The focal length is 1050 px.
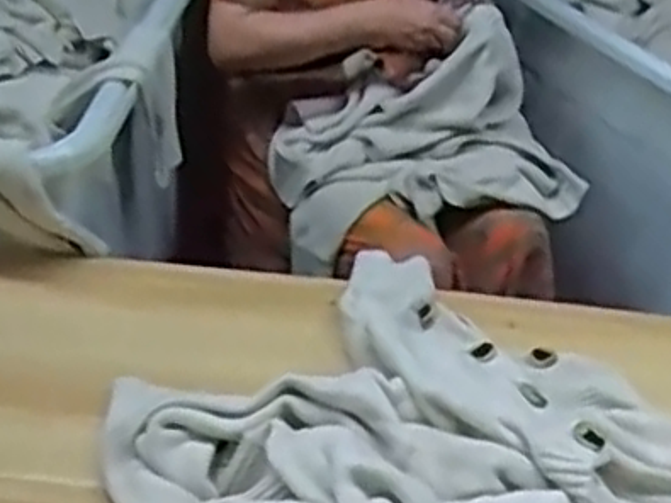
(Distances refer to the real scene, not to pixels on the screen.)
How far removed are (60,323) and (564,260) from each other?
88.0 cm

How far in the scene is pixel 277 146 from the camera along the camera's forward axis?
150.4 centimetres

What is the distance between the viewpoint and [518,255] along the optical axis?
1.438 metres

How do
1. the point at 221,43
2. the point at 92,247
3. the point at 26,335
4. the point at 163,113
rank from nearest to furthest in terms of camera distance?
the point at 26,335 → the point at 92,247 → the point at 163,113 → the point at 221,43

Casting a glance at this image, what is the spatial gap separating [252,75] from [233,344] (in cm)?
55.5

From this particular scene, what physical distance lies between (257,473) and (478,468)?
0.172 metres

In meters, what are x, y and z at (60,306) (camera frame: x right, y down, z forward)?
(-0.278, 0.056, 1.052)

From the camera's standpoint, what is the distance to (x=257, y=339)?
3.580 feet

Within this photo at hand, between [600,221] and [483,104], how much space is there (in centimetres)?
30.1

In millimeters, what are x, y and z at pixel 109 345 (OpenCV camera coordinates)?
(-226, 94, 1043)

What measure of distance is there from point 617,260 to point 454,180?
1.073ft

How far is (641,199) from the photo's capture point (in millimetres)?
1582

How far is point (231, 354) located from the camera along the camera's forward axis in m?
1.086

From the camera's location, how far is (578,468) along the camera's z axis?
0.794 meters

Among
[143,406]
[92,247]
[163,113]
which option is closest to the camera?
[143,406]

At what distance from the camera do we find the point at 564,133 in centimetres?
170.6

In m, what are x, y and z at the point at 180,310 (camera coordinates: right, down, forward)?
(-0.160, 0.061, 1.083)

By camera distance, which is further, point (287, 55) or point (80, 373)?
point (287, 55)

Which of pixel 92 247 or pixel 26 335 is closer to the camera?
pixel 26 335

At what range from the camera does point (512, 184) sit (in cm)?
149.3

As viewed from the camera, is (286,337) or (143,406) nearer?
(143,406)

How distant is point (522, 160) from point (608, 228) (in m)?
0.218

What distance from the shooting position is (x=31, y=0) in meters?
1.349
